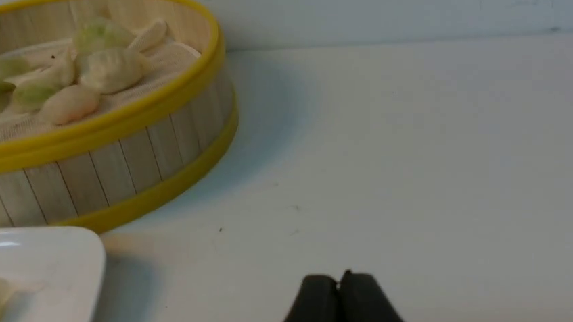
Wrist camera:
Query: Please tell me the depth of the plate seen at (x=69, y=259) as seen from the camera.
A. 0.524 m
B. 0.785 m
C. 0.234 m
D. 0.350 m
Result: D
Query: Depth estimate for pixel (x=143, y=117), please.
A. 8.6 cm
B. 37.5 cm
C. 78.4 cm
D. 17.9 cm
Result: B
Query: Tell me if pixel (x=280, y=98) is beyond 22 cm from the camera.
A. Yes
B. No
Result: A
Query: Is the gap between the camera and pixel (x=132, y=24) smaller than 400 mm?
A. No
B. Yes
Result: A
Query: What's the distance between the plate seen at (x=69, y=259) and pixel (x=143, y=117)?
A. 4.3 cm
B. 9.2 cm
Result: B
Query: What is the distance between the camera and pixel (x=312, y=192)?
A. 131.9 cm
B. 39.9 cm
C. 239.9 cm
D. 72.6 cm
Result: B
